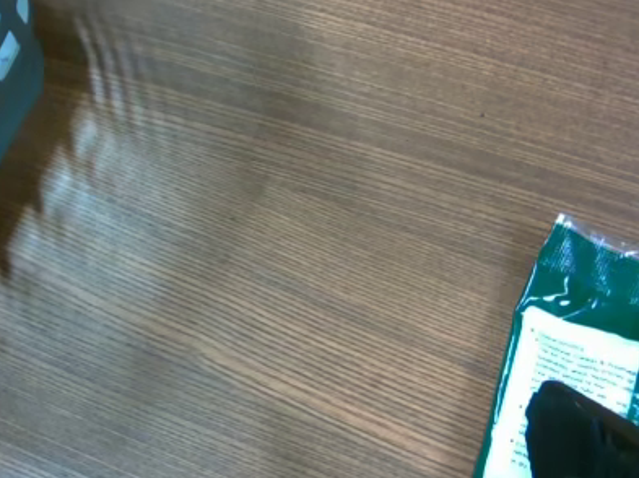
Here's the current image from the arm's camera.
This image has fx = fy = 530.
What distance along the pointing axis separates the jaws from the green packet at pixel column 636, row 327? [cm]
12.1 centimeters
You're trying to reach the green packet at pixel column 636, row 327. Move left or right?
right
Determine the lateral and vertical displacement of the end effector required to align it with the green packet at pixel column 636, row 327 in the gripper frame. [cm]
17.2 centimeters to the right, 7.1 centimeters down
